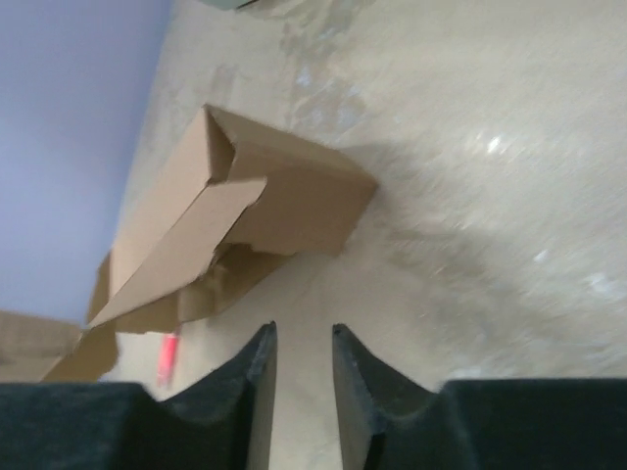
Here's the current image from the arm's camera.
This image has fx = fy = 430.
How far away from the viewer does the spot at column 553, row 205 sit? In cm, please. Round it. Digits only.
16

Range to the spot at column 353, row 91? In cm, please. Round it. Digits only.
28

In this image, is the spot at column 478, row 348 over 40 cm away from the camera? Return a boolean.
false

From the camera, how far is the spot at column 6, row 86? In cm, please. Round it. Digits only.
67

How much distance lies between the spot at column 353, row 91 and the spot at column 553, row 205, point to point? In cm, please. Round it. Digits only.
15

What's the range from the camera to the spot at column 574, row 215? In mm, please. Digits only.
154

